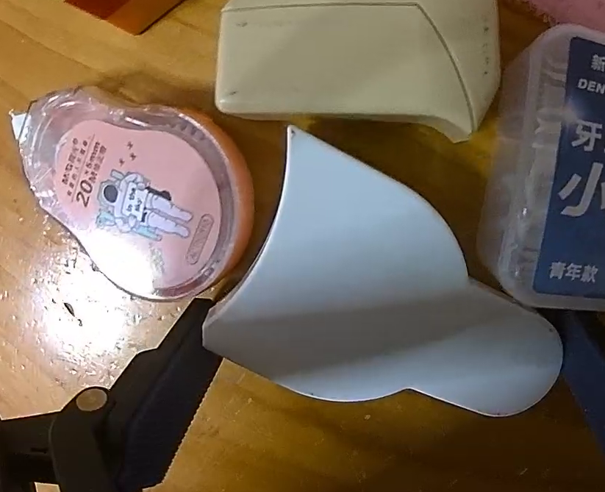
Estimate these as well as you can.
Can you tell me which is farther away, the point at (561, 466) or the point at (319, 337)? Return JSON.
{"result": "point at (561, 466)"}
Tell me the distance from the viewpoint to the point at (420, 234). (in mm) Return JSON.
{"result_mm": 85}
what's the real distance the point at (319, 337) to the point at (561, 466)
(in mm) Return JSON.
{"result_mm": 95}
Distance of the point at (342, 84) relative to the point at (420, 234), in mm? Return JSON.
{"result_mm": 33}
